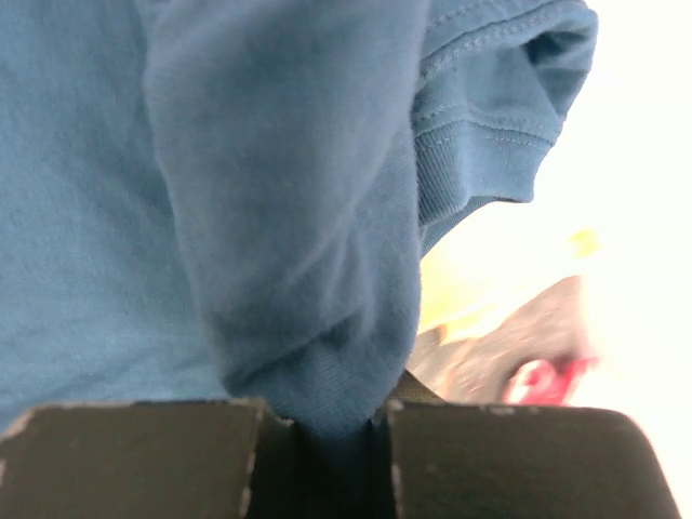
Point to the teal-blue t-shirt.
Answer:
(293, 239)

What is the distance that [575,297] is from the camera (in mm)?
384

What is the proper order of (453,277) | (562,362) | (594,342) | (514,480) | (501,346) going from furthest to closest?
(594,342)
(562,362)
(501,346)
(453,277)
(514,480)

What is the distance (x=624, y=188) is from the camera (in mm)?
361

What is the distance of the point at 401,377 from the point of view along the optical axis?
0.284ft

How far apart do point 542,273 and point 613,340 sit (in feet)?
0.580

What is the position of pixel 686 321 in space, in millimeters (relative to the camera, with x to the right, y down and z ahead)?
(290, 52, 354)

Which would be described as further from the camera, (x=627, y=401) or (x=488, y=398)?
(x=627, y=401)

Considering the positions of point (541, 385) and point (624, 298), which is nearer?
point (541, 385)

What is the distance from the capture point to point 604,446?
0.103 ft

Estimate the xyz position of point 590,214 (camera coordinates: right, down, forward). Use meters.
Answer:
(0.193, -0.036, 0.328)

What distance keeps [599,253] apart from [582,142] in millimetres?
94

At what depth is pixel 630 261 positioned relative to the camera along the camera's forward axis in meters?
0.375

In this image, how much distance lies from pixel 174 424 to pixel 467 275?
0.806 ft

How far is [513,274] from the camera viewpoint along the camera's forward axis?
28.3 cm

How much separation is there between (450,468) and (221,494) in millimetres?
17

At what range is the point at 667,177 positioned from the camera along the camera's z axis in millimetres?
333

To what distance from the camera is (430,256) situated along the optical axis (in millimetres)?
247
